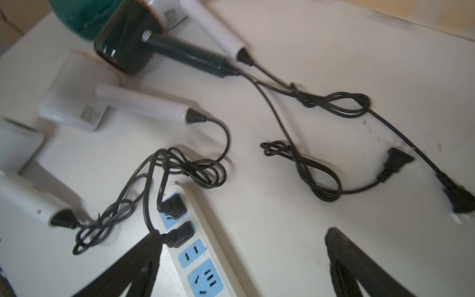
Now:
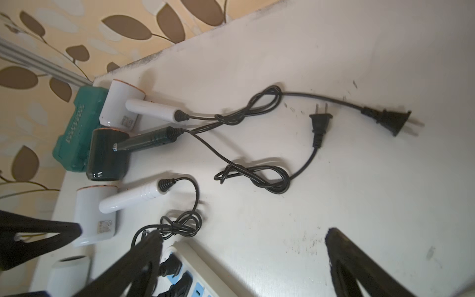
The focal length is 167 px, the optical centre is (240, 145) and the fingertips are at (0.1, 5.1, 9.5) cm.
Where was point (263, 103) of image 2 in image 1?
[343, 106]
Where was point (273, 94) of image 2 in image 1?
[360, 104]
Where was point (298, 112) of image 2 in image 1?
[374, 137]
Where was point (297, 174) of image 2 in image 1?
[349, 192]
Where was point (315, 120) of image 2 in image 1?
[395, 155]
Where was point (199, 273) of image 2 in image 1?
[204, 231]
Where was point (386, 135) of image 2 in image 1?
[447, 207]
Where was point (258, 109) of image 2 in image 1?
[335, 108]
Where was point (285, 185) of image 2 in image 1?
[335, 197]
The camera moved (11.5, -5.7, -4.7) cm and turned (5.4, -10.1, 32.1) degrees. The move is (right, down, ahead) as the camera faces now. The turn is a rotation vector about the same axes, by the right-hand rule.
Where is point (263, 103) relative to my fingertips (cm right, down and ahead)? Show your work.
Match in image 1: (343, 106)
Lens distortion: small
Corrected for the turn = (343, 106) rotated by (-5.4, 10.1, -32.1) degrees = (345, 57)
Shift in x = 345 − 263 = 82 px
Pixels from centre = 345 − 240 = 105 px
Depth = (focal length × move right − pixels from centre × move ahead) / shift = (167 × 11.5 − 105 × (-4.7)) / 82 = (1920.5 − (-493.5)) / 82 = 2414 / 82 = 29.4 cm
Right of the camera ≈ 4.0 cm
Down from the camera ≈ -6.9 cm
Offset = (right, down, depth) − fingertips = (4.0, -6.9, 29.4) − (0.1, 5.1, 9.5) = (3.9, -12.0, 19.9) cm
Would closing now pinch that exact spot? no
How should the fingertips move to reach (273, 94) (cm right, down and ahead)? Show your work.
Match in image 1: (360, 104)
Lens distortion: small
Corrected for the turn = (360, 104) rotated by (-5.4, 10.1, -32.1) degrees = (361, 44)
Shift in x = 361 − 273 = 88 px
Pixels from centre = 361 − 240 = 121 px
Depth = (focal length × move right − pixels from centre × move ahead) / shift = (167 × 11.5 − 121 × (-4.7)) / 88 = (1920.5 − (-568.7)) / 88 = 2489.2 / 88 = 28.3 cm
Right of the camera ≈ 5.6 cm
Down from the camera ≈ -8.1 cm
Offset = (right, down, depth) − fingertips = (5.6, -8.1, 28.3) − (0.1, 5.1, 9.5) = (5.5, -13.2, 18.8) cm
Would closing now pinch that exact spot? no
